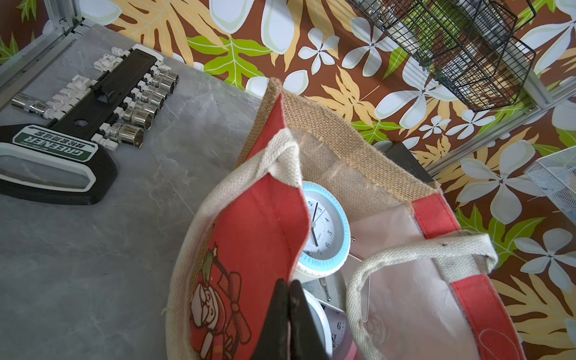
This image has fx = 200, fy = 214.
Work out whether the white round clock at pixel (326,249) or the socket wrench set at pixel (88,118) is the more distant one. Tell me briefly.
Farther: the socket wrench set
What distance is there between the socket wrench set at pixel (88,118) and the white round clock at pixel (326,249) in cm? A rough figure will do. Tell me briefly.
Around 36 cm.
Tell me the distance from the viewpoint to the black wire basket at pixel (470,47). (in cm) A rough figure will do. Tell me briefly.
Maybe 49 cm.
